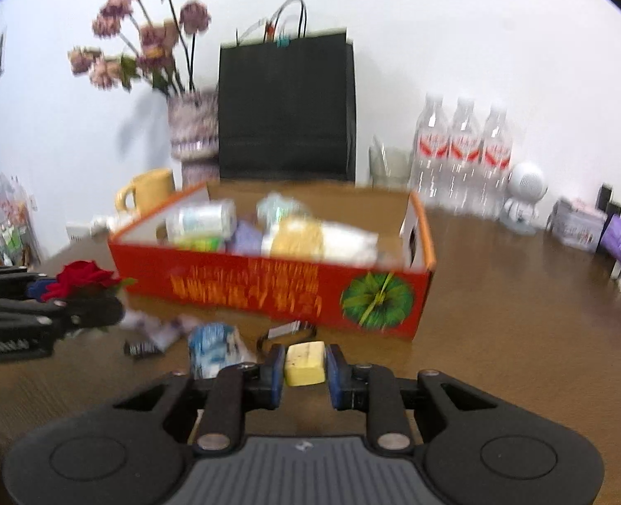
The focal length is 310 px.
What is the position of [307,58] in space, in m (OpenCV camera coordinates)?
(-0.003, -0.336, 0.455)

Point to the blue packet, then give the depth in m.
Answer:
(215, 348), 0.217 m

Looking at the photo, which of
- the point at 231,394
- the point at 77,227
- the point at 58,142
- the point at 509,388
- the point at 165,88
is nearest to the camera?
the point at 231,394

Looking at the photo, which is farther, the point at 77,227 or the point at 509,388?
the point at 77,227

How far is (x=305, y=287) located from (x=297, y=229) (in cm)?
8.8

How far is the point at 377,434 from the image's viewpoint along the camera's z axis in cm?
5.7

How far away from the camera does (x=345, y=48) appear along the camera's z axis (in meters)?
0.422

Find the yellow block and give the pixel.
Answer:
(304, 362)

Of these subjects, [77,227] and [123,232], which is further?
[77,227]

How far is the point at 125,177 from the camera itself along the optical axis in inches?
32.85

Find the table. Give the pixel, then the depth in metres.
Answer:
(511, 331), 0.253 metres

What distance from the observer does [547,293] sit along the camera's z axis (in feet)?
1.020

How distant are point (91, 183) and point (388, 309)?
1.127m

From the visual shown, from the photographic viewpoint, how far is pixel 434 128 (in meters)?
0.499

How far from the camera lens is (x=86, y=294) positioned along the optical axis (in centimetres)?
15.0

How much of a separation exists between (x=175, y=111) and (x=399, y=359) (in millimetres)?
611

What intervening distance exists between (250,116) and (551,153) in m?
0.612

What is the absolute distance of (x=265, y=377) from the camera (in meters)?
0.094

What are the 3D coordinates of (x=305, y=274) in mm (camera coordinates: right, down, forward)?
(-4, 17, 244)

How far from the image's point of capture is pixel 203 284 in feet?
0.913
